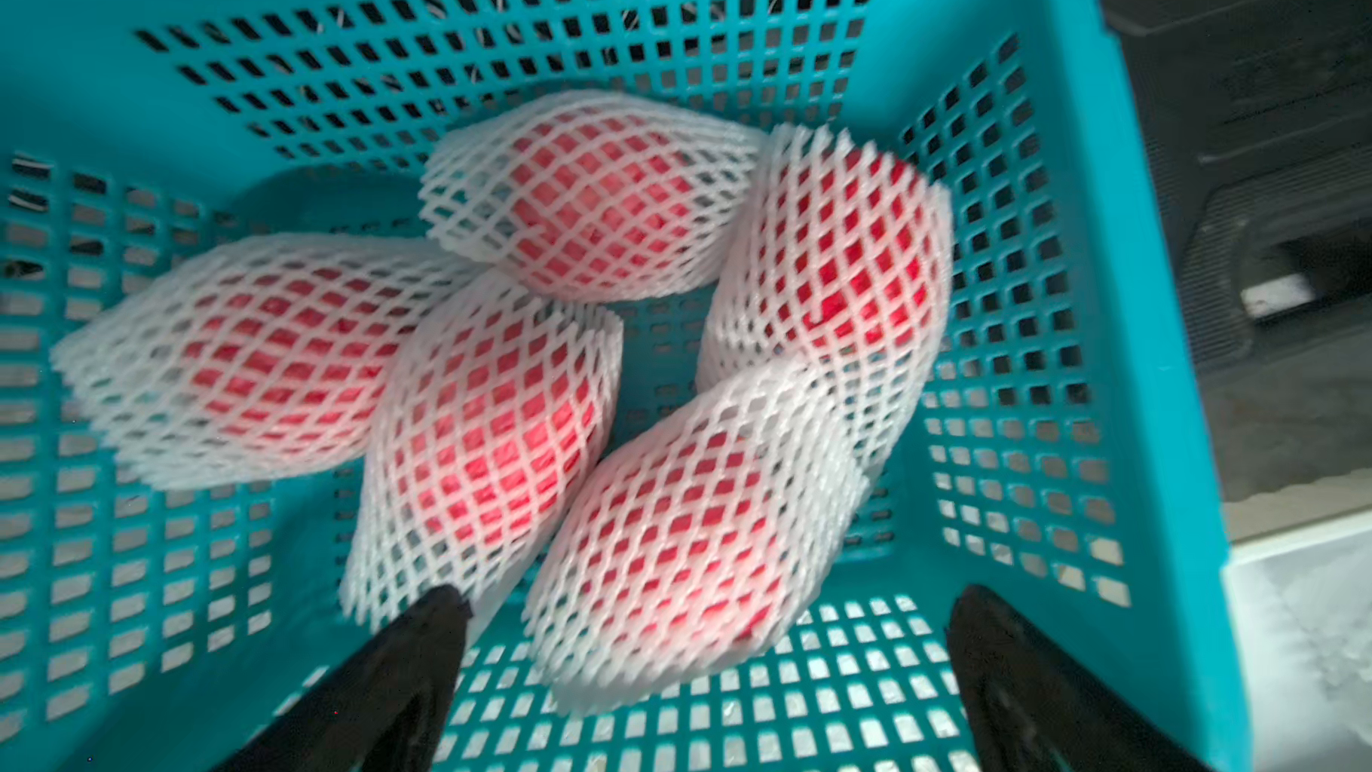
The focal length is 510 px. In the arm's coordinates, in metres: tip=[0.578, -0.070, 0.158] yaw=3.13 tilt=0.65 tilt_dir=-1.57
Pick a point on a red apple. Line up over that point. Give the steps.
Red apple: at (500, 445)
Going straight down, the gripper lands at: (714, 544)
Gap right in the picture ~ -0.070 m
Gap up in the picture ~ 0.028 m
Picture right, in the arm's axes = (cos(yaw), sin(yaw)) = (cos(3.13), sin(3.13)) = (-1.000, 0.012)
Picture up, in the arm's axes = (-sin(yaw), cos(yaw)) = (-0.012, -1.000)
Move = gap right * picture right + gap up * picture up = -0.070 * (-1.000, 0.012) + 0.028 * (-0.012, -1.000) = (0.070, -0.029) m
New position = tip + move = (0.578, -0.070) + (0.070, -0.029) = (0.648, -0.099) m
Length of the move = sqrt(0.070**2 + (-0.029)**2) = 0.076 m
Lined up before moving (within 0.02 m)? 0.076 >= 0.02, so no
